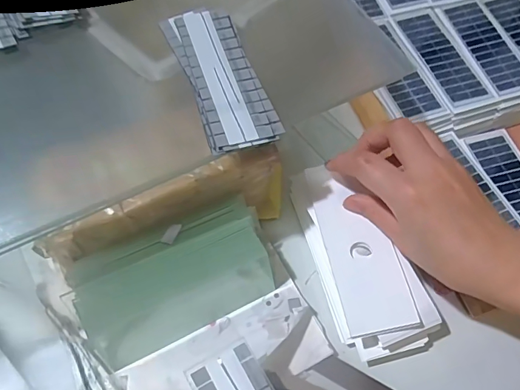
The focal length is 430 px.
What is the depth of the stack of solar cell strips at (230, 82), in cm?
30.2
